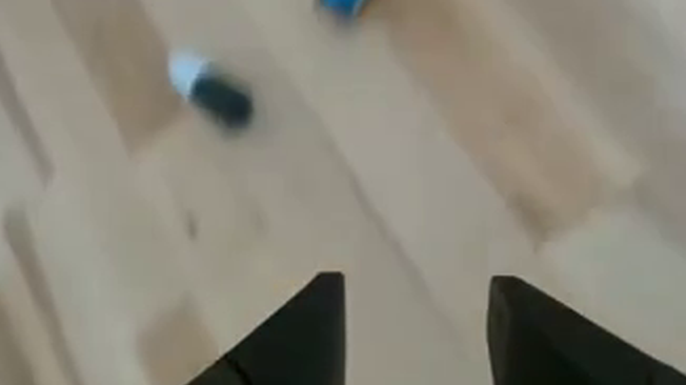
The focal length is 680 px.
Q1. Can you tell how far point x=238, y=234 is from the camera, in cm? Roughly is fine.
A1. 30cm.

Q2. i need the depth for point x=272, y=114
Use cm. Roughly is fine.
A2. 31cm.

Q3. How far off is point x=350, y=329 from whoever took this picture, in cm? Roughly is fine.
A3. 28cm.

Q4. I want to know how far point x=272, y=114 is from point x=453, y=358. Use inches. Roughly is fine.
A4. 5in.

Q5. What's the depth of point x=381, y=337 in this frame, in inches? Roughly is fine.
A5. 11in.

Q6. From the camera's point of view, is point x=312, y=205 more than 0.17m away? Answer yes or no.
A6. Yes.

